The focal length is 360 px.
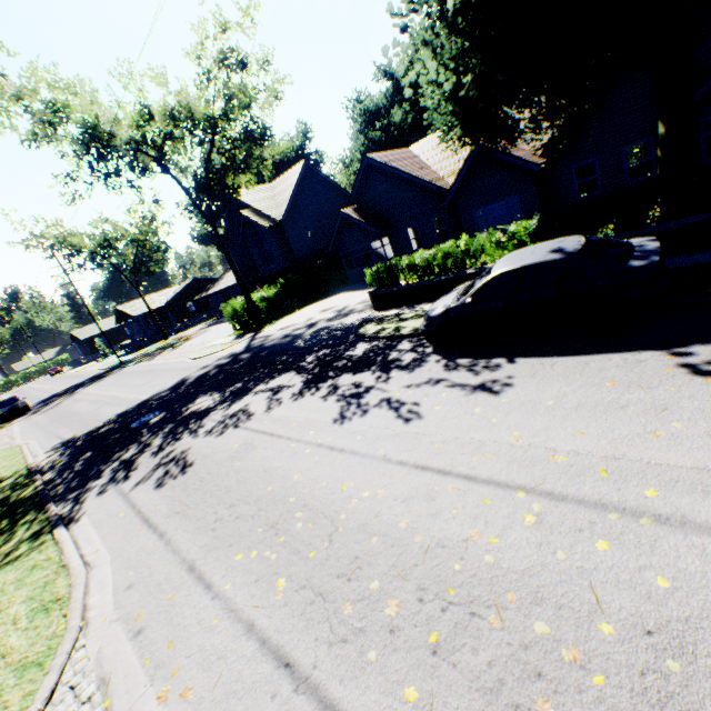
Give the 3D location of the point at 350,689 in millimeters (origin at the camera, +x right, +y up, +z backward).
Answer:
(-40, -2692, -2867)

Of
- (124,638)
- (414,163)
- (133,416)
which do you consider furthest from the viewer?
(414,163)

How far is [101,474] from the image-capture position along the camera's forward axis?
31.6 feet

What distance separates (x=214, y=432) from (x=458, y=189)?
18.1 metres

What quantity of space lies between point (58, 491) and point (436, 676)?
11215 millimetres

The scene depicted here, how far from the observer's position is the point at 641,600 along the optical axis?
2715 mm

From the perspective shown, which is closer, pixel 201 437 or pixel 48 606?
pixel 48 606

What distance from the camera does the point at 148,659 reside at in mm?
3809

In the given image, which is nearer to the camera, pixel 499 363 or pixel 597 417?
pixel 597 417

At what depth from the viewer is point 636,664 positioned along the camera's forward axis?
2.40 meters

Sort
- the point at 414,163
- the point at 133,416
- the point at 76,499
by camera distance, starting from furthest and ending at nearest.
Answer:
1. the point at 414,163
2. the point at 133,416
3. the point at 76,499

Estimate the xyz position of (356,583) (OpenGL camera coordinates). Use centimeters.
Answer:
(1, -240, -373)

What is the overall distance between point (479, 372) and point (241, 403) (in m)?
7.05

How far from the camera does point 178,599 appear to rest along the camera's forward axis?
14.6 ft

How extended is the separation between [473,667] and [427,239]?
77.4ft

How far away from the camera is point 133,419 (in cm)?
1396

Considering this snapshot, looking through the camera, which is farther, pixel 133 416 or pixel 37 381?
pixel 37 381

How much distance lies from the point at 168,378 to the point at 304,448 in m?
15.9

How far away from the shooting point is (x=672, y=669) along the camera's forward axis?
7.60 feet

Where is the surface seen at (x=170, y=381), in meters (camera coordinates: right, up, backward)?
(-9.61, -1.36, -18.47)

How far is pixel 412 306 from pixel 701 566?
38.1ft

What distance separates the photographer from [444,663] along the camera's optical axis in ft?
9.18

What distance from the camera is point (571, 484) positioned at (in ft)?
12.8
